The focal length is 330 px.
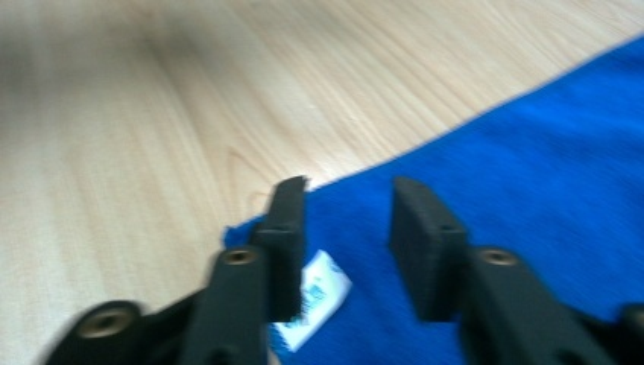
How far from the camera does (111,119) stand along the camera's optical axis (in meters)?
0.188

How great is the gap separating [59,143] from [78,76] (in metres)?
0.053

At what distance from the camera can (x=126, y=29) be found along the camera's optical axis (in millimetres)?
229

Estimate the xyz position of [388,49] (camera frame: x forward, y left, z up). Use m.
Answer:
(0.220, -0.045, 0.088)

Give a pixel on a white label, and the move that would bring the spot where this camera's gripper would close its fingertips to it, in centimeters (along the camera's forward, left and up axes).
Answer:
(318, 292), offset (2.4, 1.0, -3.9)

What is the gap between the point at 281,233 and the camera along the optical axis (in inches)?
2.85

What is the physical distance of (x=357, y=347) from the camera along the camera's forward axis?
128 millimetres

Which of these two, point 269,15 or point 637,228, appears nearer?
point 637,228

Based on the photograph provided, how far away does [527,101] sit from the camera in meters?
0.193

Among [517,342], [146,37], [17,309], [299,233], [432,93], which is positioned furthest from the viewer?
[146,37]

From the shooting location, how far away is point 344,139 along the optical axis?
0.595 ft

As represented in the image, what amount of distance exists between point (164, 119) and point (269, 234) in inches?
5.80

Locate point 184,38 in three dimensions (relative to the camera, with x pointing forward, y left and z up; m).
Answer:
(0.224, 0.093, 0.098)

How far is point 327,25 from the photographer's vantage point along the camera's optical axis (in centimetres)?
23.3

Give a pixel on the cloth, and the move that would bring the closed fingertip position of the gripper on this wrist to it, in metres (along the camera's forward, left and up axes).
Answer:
(532,152), offset (0.061, -0.103, 0.022)

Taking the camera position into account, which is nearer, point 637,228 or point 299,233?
point 299,233

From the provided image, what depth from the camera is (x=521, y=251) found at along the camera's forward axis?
0.482 feet

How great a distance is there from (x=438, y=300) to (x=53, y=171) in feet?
0.636

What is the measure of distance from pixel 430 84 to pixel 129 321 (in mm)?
196
